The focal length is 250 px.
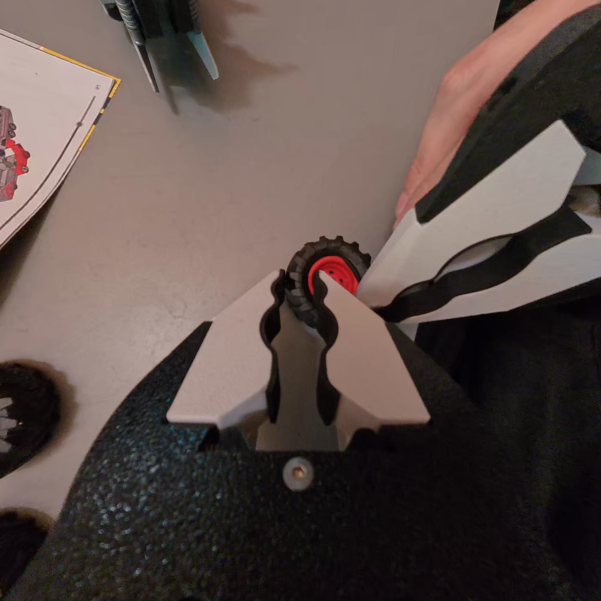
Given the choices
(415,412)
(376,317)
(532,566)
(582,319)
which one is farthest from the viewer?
(582,319)

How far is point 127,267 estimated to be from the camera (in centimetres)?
15.2

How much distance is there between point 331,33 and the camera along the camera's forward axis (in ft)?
0.640

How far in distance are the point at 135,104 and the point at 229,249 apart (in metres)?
0.114

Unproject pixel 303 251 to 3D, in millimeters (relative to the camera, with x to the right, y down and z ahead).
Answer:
(2, -28, 143)

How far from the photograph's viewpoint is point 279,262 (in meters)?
0.166

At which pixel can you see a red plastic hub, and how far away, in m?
(340, 270), 0.150 m

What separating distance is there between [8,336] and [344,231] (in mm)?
205

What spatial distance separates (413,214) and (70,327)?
0.186 m

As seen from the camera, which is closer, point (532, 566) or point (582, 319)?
point (532, 566)

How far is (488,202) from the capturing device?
0.082 meters

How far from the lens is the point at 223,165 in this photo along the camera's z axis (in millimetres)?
169

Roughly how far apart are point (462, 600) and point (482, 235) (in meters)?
0.095

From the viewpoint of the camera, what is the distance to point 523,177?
0.075m

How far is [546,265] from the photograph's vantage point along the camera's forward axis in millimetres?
94

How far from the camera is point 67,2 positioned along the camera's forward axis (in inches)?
6.61

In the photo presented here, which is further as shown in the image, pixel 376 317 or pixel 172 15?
pixel 172 15

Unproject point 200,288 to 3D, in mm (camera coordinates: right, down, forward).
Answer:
(-62, -7, 156)
